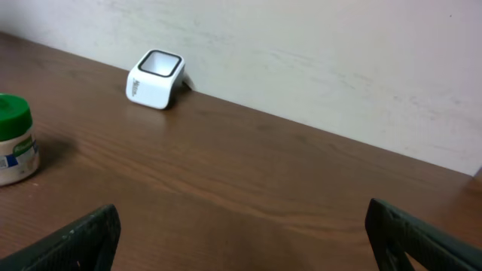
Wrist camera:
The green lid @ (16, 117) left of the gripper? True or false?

True

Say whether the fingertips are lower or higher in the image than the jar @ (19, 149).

Lower

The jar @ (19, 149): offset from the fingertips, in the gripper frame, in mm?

Left 234 mm; down 50 mm; forward 153 mm

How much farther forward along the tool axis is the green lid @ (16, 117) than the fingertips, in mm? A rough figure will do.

About 157 mm

